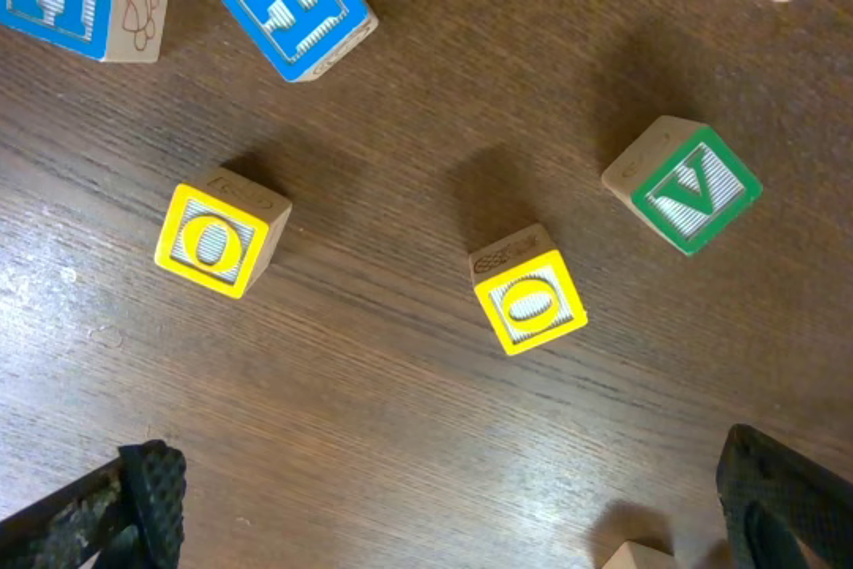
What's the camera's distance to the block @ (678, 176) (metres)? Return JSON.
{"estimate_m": 0.153}

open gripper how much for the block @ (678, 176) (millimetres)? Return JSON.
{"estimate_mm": 41}

